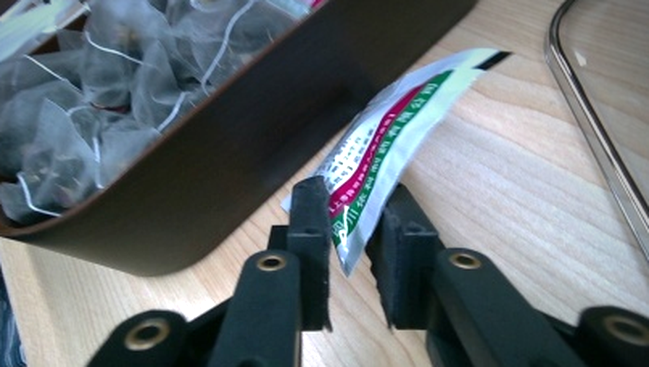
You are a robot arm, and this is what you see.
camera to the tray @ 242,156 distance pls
13.0 cm.
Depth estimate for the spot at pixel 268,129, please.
13.0 cm, roughly.
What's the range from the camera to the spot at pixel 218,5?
I'd say 14.1 cm.
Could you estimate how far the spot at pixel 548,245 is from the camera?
Maybe 12.3 cm.
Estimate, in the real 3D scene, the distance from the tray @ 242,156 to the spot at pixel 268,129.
Looks like 1.4 cm.
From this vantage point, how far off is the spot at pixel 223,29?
I'd say 13.4 cm.
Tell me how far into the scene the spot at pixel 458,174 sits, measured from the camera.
Approximately 14.2 cm.
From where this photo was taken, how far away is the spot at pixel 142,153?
Estimated at 10.2 cm.
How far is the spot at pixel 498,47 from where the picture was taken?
About 16.5 cm from the camera.
